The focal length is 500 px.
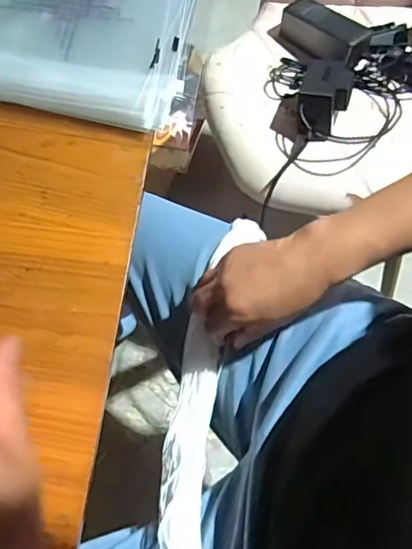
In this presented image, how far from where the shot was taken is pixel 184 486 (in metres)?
0.438

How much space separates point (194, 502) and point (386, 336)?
20.9 centimetres

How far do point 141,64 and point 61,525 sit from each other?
11.88 inches

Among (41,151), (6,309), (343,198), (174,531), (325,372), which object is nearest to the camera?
(6,309)

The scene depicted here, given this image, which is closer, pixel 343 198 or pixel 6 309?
pixel 6 309

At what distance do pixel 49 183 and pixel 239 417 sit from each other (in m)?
0.293

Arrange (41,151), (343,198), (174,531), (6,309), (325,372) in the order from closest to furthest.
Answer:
(6,309) → (41,151) → (174,531) → (325,372) → (343,198)

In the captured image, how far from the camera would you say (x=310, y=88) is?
2.070 ft

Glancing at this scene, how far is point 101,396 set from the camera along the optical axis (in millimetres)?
305

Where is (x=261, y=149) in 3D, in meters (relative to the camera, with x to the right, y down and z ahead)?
(0.074, -0.172, 0.674)

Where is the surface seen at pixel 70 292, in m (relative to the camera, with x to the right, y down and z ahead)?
(-0.089, 0.011, 0.320)

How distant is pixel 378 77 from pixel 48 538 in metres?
0.710

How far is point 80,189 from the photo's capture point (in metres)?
0.342

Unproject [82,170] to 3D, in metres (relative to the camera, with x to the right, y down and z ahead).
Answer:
(-0.090, -0.076, 0.348)

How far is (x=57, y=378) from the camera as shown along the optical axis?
30.4cm

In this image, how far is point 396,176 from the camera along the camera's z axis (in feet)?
2.183

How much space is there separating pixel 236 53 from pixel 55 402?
0.599 m

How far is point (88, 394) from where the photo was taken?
30.4cm

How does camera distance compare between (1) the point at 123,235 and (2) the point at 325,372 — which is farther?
(2) the point at 325,372

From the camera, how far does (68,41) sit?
0.358 metres

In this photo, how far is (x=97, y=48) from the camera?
35.9 cm

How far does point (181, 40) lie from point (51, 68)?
4.06 inches
